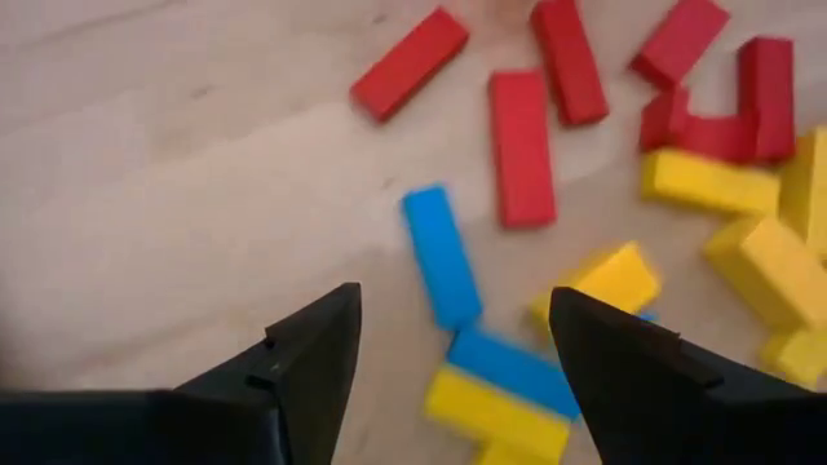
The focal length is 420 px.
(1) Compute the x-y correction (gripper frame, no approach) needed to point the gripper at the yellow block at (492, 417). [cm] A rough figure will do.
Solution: 3cm to the right, 11cm down
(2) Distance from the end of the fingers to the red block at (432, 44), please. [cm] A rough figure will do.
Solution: 18cm
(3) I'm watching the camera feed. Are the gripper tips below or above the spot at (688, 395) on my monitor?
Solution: above
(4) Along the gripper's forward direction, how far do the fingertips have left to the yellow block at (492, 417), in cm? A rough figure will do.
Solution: 8cm
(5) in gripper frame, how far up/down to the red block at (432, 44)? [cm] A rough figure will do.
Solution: 8cm up
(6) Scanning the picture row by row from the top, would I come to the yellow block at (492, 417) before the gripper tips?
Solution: no
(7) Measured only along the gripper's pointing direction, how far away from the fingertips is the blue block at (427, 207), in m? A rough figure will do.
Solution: 0.12m
